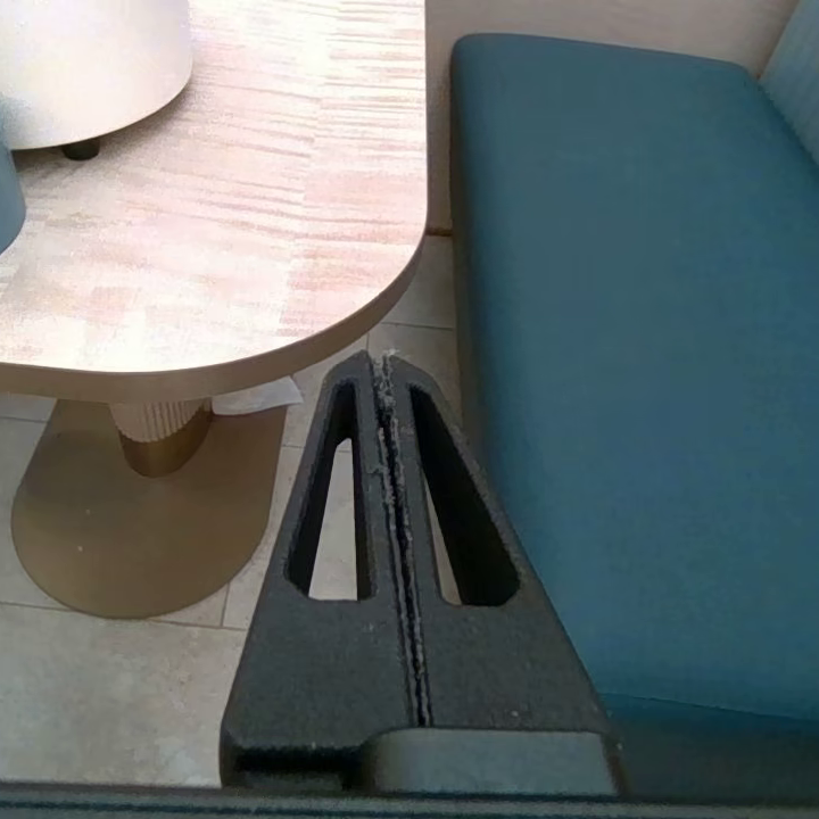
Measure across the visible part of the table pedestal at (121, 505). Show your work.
Physical size ≈ 38.6 cm
Endpoints: (15, 498), (268, 517)
Size in the image = sqrt((268 - 15)^2 + (517 - 498)^2) = 254 px
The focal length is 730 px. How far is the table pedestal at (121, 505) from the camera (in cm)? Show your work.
Depth = focal length * physical size / size in the image = 730 * 38.6 / 254 = 110.9 cm
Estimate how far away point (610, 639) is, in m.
0.541
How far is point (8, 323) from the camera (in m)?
0.328
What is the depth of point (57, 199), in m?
0.394
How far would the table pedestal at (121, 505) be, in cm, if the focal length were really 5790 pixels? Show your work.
Depth = focal length * physical size / size in the image = 5790 * 38.6 / 254 = 879.9 cm
